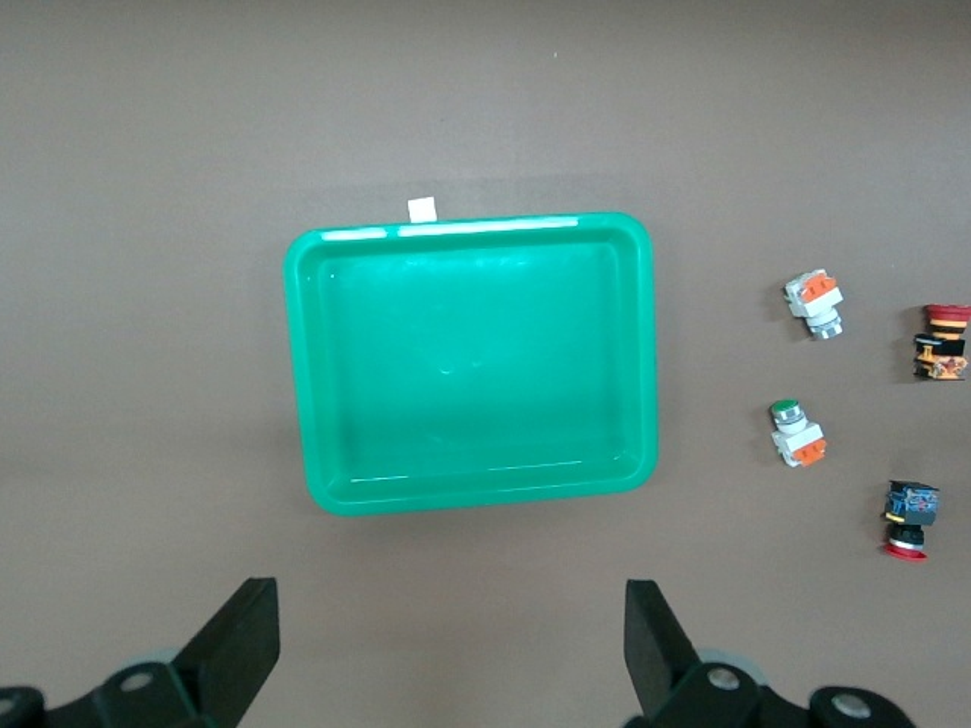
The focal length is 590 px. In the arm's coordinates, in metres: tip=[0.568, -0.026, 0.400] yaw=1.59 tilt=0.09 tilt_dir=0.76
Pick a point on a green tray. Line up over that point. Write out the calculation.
Green tray: at (474, 355)
Spot straight below the gripper: (452, 370)
Offset right in the image: about 0.021 m
Offset up in the image: about 0.014 m
Image right, in the arm's axes = (cos(yaw), sin(yaw)) = (cos(1.59), sin(1.59)) = (-0.019, 1.000)
Image up, in the arm's axes = (-sin(yaw), cos(yaw)) = (-1.000, -0.019)
Move = offset right * image right + offset up * image up = 0.021 * (-0.019, 1.000) + 0.014 * (-1.000, -0.019) = (-0.014, 0.021) m
Goal = tip + move = (0.568, -0.026) + (-0.014, 0.021) = (0.554, -0.005) m
Length of the move = sqrt((-0.014)^2 + 0.021^2) = 0.025 m
Already lined up (within 0.02 m)? 0.025 >= 0.02, so no
